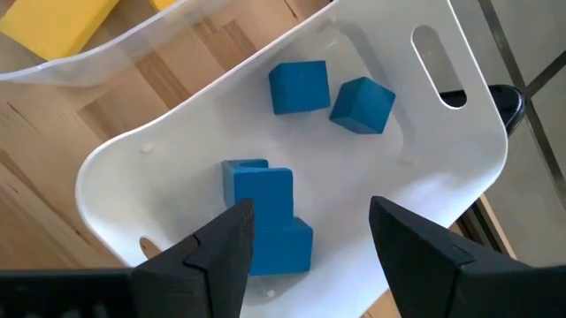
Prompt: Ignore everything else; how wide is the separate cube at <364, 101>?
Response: about 0.038 metres

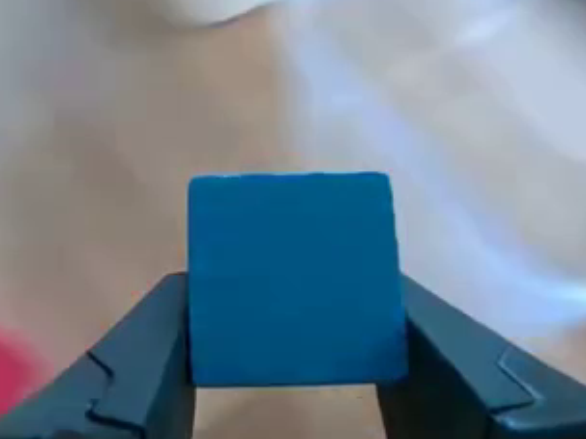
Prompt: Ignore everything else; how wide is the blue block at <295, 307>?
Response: about 0.029 metres

